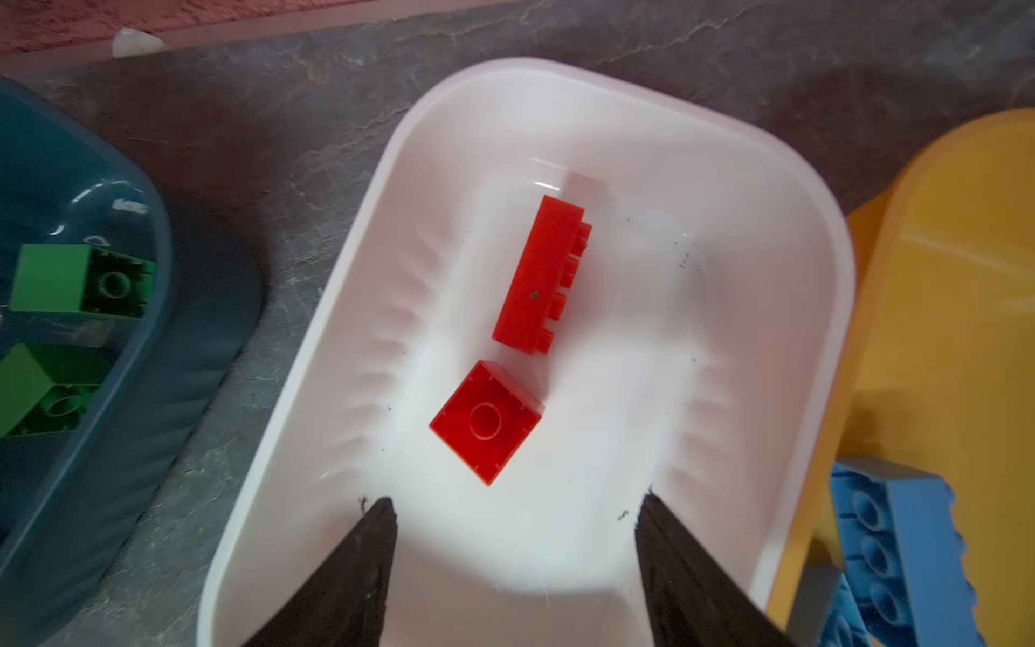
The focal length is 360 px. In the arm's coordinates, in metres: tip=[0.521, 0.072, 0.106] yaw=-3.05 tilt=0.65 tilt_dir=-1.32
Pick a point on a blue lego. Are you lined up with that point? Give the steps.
Blue lego: at (903, 546)
Spot straight below the gripper: (527, 457)
Error right in the image ~ 0.138 m
Error up in the image ~ -0.023 m
Image right, in the arm's axes = (cos(yaw), sin(yaw)) = (cos(-3.05), sin(-3.05)) = (-0.996, -0.091)
Image up, in the arm's axes = (-sin(yaw), cos(yaw)) = (0.091, -0.996)
Move = error right * image right + error up * image up = 0.138 * (-0.996, -0.091) + (-0.023) * (0.091, -0.996) = (-0.140, 0.010) m
Goal = tip + move = (0.521, 0.072) + (-0.140, 0.010) = (0.381, 0.082) m
Distance to move = sqrt((-0.140)**2 + 0.010**2) = 0.140 m
Lined up (within 0.02 m)? 0.140 >= 0.02, so no
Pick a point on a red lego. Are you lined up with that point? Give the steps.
Red lego: at (490, 414)
Spot straight below the gripper: (527, 457)
Error right in the image ~ -0.011 m
Error up in the image ~ 0.022 m
Image right, in the arm's axes = (cos(yaw), sin(yaw)) = (cos(-3.05), sin(-3.05)) = (-0.996, -0.091)
Image up, in the arm's axes = (-sin(yaw), cos(yaw)) = (0.091, -0.996)
Move = error right * image right + error up * image up = -0.011 * (-0.996, -0.091) + 0.022 * (0.091, -0.996) = (0.013, -0.021) m
Goal = tip + move = (0.521, 0.072) + (0.013, -0.021) = (0.534, 0.051) m
Distance to move = sqrt(0.013**2 + (-0.021)**2) = 0.025 m
Lined up (within 0.02 m)? 0.025 >= 0.02, so no
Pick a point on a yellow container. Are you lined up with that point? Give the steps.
Yellow container: at (932, 396)
Spot straight below the gripper: (527, 457)
Error right in the image ~ 0.183 m
Error up in the image ~ 0.026 m
Image right, in the arm's axes = (cos(yaw), sin(yaw)) = (cos(-3.05), sin(-3.05)) = (-0.996, -0.091)
Image up, in the arm's axes = (-sin(yaw), cos(yaw)) = (0.091, -0.996)
Move = error right * image right + error up * image up = 0.183 * (-0.996, -0.091) + 0.026 * (0.091, -0.996) = (-0.180, -0.043) m
Goal = tip + move = (0.521, 0.072) + (-0.180, -0.043) = (0.341, 0.029) m
Distance to move = sqrt((-0.180)**2 + (-0.043)**2) = 0.185 m
Lined up (within 0.02 m)? 0.185 >= 0.02, so no
